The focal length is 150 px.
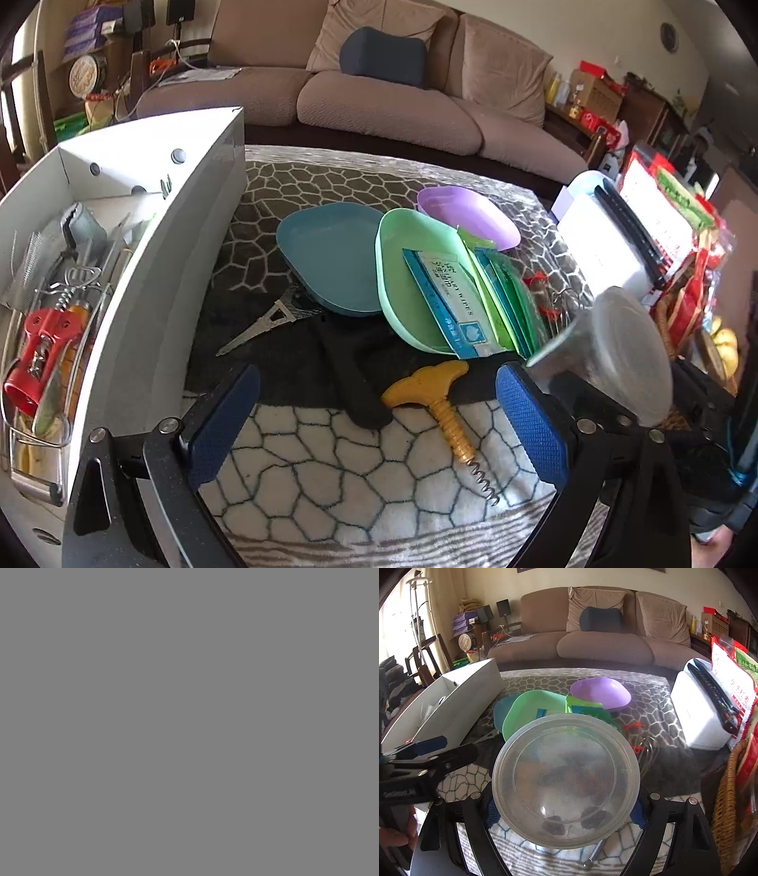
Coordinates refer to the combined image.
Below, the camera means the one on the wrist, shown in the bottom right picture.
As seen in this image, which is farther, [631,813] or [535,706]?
[535,706]

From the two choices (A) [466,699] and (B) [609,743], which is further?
(A) [466,699]

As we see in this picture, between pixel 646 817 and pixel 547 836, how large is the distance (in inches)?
2.28

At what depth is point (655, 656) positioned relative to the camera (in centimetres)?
72.7

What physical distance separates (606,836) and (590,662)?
0.94 m

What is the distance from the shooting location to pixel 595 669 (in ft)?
1.48

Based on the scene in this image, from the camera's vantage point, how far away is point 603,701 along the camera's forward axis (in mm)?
326

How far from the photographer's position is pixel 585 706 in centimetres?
25.0

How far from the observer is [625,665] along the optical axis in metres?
0.82

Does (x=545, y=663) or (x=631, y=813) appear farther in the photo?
(x=545, y=663)

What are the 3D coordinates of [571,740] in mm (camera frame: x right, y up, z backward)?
(4, -10, -95)

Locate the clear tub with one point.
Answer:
(565,779)

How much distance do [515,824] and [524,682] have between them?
425 mm

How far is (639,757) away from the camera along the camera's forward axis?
8.36 inches

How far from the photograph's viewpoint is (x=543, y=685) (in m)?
0.41

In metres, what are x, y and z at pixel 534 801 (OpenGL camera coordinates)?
(-0.019, -0.048, -0.082)

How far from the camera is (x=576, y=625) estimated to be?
1064mm

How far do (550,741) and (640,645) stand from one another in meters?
0.99

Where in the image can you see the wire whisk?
(646, 751)
